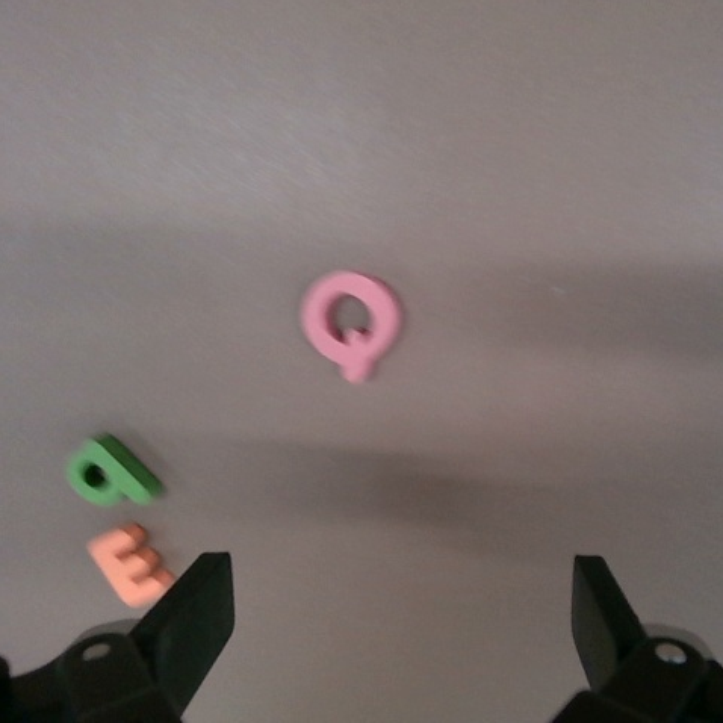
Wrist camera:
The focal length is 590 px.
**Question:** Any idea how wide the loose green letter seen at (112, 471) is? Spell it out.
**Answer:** three centimetres

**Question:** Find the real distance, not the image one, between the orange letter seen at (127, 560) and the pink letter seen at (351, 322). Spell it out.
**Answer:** fourteen centimetres

